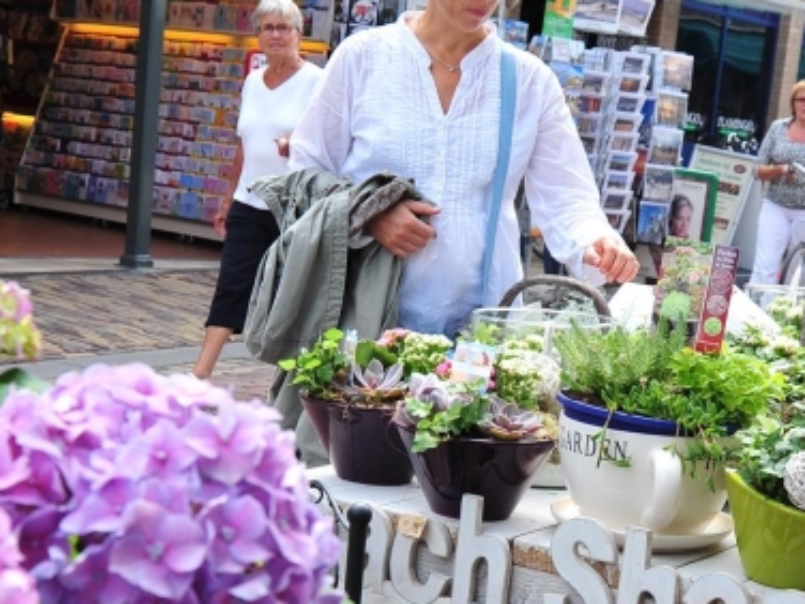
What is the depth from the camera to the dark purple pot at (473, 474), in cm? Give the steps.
Edges: (409, 454), (548, 457)
Real size across the line of sight ≈ 18.0 cm
Apparent size = √((548 − 409)² + (457 − 454)²) = 139 px
Focal length ≈ 1530 px
Depth = focal length × real size / apparent size = 1530 × 18.0 / 139 = 198.1 cm
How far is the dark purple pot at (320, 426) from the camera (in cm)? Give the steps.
Edges: (306, 394), (333, 457)
Real size across the line of sight ≈ 9.7 cm
Apparent size = √((333 − 306)² + (457 − 394)²) = 69 px
Depth = focal length × real size / apparent size = 1530 × 9.7 / 69 = 215.1 cm
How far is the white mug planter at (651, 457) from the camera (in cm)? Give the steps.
Edges: (558, 452), (726, 495)
Real size across the line of sight ≈ 22.4 cm
Apparent size = √((726 − 558)² + (495 − 452)²) = 173 px
Depth = focal length × real size / apparent size = 1530 × 22.4 / 173 = 198.1 cm
